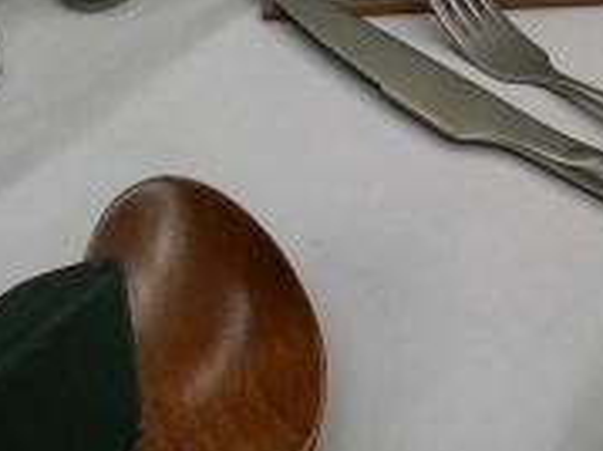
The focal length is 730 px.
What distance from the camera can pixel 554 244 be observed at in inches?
6.64

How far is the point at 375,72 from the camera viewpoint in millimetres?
202

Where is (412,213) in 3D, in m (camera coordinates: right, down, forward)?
(0.027, -0.003, 0.175)

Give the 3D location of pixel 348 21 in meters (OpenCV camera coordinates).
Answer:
(0.014, -0.059, 0.215)

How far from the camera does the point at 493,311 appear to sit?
0.156 metres

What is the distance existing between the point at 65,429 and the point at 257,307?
0.247 ft

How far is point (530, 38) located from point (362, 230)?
0.322 feet

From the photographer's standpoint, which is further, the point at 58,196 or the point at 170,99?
the point at 170,99

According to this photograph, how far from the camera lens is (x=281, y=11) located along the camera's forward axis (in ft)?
0.734

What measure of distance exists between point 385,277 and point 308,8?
9.6 centimetres

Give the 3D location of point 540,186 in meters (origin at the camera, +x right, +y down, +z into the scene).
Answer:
(0.061, -0.010, 0.181)

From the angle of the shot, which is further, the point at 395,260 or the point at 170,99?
the point at 170,99

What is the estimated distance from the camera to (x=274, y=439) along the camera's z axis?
0.129 m

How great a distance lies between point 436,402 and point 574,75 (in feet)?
0.391

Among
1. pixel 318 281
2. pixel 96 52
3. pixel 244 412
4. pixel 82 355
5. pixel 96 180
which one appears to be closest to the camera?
pixel 82 355

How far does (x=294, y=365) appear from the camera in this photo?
0.139m

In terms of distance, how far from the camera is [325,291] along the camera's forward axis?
0.526ft

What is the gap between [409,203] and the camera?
0.580ft

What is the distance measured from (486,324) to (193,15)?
0.132 metres

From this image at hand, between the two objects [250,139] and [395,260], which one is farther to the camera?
[250,139]

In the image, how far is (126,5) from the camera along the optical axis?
0.750 ft

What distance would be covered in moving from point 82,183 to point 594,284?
0.122m

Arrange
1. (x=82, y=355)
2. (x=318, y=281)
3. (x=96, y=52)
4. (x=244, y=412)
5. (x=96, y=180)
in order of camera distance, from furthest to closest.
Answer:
(x=96, y=52), (x=96, y=180), (x=318, y=281), (x=244, y=412), (x=82, y=355)
